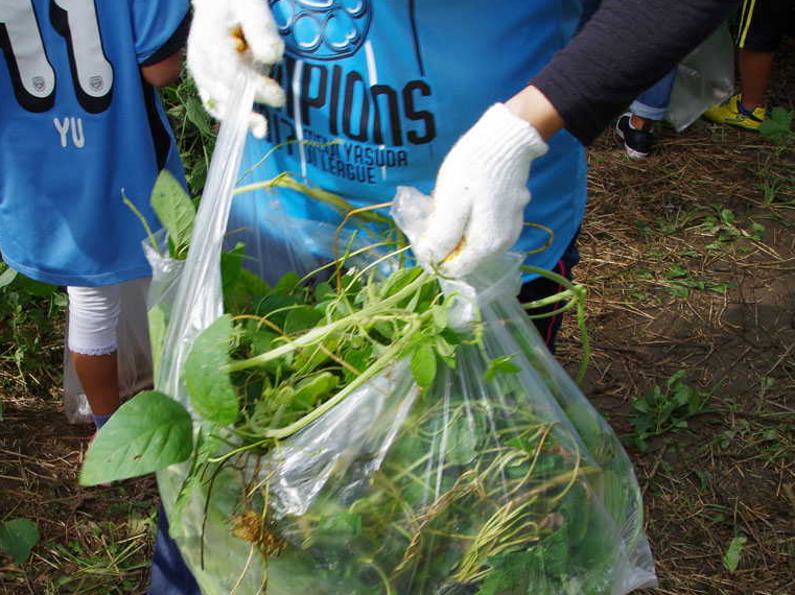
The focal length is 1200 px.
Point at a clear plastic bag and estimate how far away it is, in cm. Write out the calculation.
Location: (397, 483)
Opposite edges: (161, 388), (652, 573)
Apparent span = √((652 - 161)² + (573 - 388)²) = 525 px
Physical span ≈ 52.5 cm
Depth = focal length × physical span / apparent span = 1200 × 52.5 / 525 = 120.0 cm
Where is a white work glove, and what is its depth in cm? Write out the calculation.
Location: (480, 194)
Opposite edges: (442, 275), (517, 116)
Apparent span = √((517 - 442)² + (275 - 116)²) = 176 px
Physical span ≈ 17.0 cm
Depth = focal length × physical span / apparent span = 1200 × 17.0 / 176 = 115.9 cm
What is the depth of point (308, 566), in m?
1.194
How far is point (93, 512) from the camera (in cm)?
198.3
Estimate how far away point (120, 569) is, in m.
1.880
